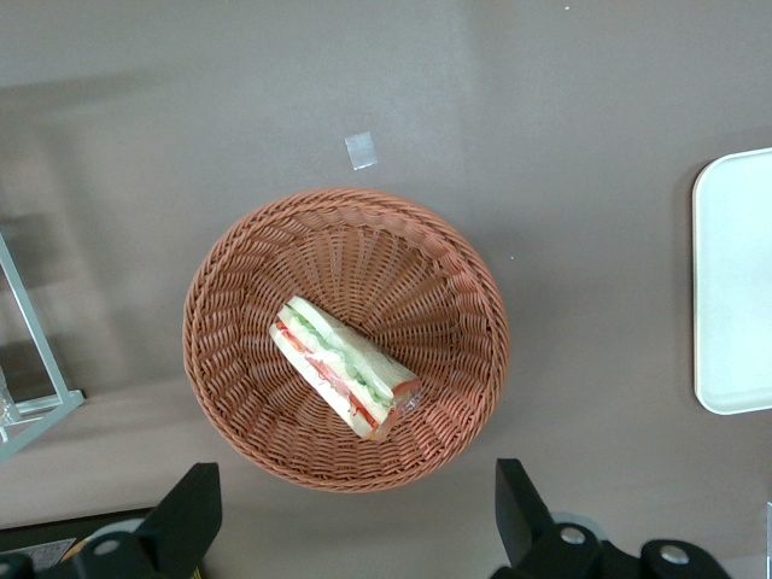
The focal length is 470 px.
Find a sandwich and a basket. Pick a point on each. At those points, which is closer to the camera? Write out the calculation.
Sandwich: at (345, 368), depth ≈ 38.7 cm
Basket: at (230, 363), depth ≈ 46.9 cm
Comparison: 38.7 < 46.9
Closer: sandwich
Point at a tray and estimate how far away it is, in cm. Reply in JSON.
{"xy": [737, 284], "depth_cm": 46.1}
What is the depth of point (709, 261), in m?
0.455
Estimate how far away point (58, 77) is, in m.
0.424
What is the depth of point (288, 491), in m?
0.532
